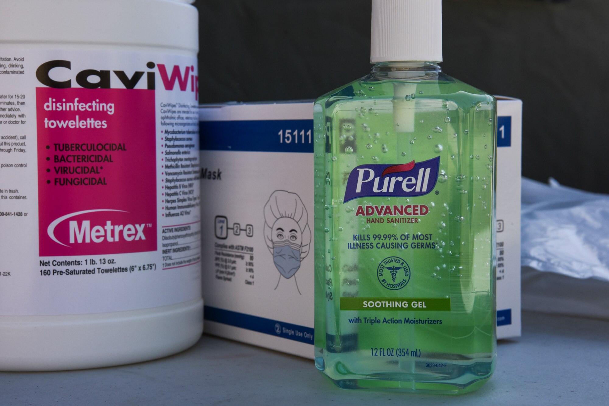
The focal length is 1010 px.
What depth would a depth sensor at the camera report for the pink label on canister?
19.7 inches
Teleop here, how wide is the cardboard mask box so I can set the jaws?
6.9 inches
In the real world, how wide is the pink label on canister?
2.3 inches
